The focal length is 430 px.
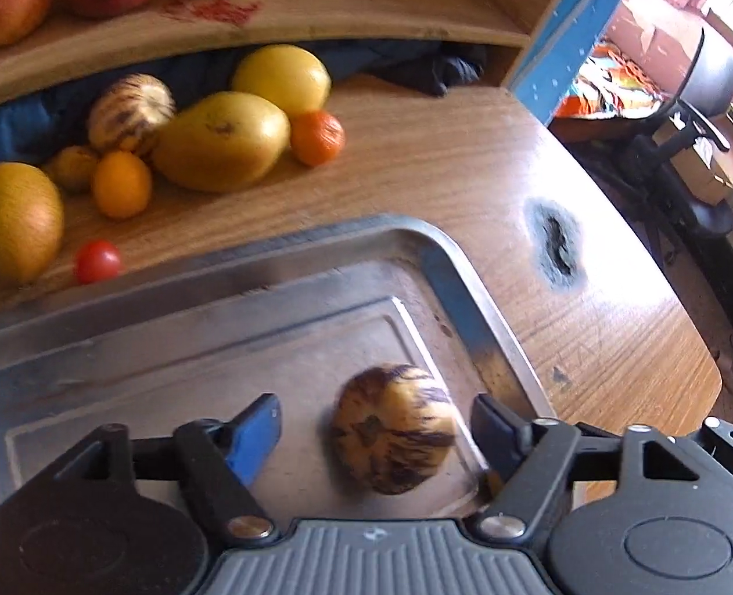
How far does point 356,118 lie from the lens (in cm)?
29.4

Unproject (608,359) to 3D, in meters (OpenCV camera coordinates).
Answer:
(0.161, 0.041, 0.253)

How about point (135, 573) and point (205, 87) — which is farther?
point (205, 87)

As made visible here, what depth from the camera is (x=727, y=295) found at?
159.6cm

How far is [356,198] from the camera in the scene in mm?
256

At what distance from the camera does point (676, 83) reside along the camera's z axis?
1.655 meters

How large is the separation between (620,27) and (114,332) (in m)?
2.729

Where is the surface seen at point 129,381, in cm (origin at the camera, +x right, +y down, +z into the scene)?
(-10.5, 3.7, 16.7)

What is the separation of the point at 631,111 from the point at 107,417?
1897mm

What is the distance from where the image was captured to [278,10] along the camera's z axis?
22.9cm

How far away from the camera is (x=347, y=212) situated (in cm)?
24.9

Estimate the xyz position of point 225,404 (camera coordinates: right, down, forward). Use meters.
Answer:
(-0.061, 0.046, 0.177)

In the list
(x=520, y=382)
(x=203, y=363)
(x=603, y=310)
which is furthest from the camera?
(x=603, y=310)

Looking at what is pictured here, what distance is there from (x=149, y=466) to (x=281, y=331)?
118 mm

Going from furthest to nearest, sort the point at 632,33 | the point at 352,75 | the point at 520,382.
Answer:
the point at 632,33
the point at 352,75
the point at 520,382

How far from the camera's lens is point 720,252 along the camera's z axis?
1.559 meters

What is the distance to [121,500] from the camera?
0.061m

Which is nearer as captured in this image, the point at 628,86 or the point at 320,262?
the point at 320,262

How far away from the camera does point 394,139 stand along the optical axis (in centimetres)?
29.4

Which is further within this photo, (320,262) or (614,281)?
(614,281)

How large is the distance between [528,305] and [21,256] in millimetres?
278

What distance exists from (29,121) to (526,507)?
27.9 centimetres

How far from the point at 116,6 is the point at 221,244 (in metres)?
0.161
